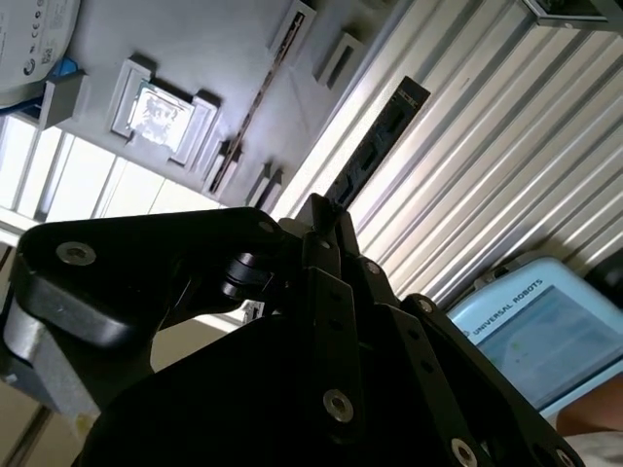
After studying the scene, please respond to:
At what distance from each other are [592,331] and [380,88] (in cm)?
32.3

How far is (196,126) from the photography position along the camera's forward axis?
272 mm

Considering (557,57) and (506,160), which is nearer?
(557,57)

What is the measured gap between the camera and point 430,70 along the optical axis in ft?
0.908

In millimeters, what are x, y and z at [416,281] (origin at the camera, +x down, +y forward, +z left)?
(48, 379, -104)

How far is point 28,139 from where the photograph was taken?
0.287 meters

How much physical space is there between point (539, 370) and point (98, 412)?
46.4 centimetres

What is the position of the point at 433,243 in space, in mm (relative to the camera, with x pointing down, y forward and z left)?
(10, 356, -114)

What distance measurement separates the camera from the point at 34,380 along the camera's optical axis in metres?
0.074

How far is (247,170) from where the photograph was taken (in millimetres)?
300

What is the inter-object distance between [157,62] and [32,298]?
0.235m

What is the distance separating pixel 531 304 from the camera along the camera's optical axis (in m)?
0.354

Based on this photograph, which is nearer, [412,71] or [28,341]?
[28,341]

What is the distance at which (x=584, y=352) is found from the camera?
15.63 inches

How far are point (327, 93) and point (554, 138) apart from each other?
0.190m

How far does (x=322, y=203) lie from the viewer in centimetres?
14.4

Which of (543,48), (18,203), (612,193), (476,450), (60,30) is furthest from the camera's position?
(612,193)

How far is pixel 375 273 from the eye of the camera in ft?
0.392

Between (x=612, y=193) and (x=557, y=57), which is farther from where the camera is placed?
(x=612, y=193)

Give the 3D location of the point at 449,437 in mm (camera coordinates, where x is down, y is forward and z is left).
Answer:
(34, 64, -23)

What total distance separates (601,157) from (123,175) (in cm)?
39.5

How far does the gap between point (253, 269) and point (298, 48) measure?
0.200m

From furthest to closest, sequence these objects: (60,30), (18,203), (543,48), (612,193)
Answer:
1. (612,193)
2. (18,203)
3. (543,48)
4. (60,30)
